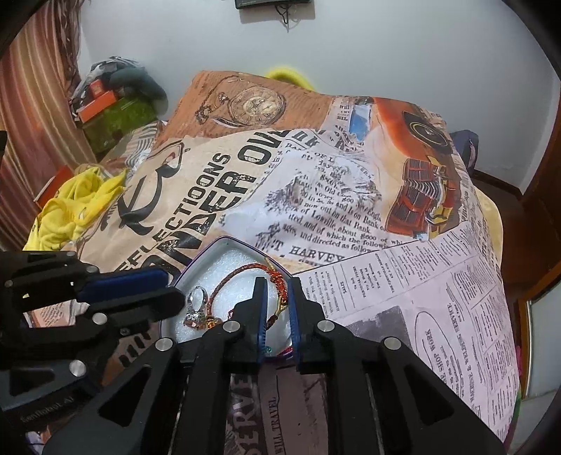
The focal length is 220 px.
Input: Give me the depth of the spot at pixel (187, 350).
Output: The distance from the camera to the spot at pixel (187, 350) comes out to 6.6 cm.
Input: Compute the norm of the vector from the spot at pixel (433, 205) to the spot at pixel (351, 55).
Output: A straight line from the spot at pixel (433, 205) to the spot at pixel (351, 55) would be 108.7 cm long.
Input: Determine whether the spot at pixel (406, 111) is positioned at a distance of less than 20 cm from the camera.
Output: No.
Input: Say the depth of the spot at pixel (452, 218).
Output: Relative to the camera, the spot at pixel (452, 218) sits at a depth of 20.0 cm.
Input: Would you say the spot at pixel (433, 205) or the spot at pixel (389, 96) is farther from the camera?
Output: In this photo, of the spot at pixel (433, 205) and the spot at pixel (389, 96), the more distant one is the spot at pixel (389, 96).
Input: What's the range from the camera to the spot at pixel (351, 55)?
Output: From where the picture was taken, the spot at pixel (351, 55) is about 80.2 cm away.
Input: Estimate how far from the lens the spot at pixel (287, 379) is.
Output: In camera coordinates, the spot at pixel (287, 379) has a depth of 11.8 cm.
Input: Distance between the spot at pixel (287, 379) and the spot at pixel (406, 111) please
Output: The distance separating the spot at pixel (287, 379) and the spot at pixel (406, 111) is roughly 60.3 cm.
